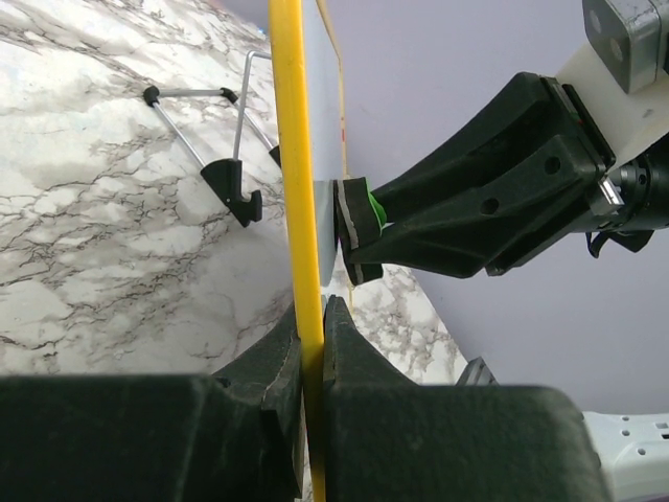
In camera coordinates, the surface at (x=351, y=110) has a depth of 0.755 m.
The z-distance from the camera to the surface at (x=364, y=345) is 0.097 m.
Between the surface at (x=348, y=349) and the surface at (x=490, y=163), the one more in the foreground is the surface at (x=348, y=349).
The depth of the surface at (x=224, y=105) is 0.516 m.
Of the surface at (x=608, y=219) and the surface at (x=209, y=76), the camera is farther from the surface at (x=209, y=76).
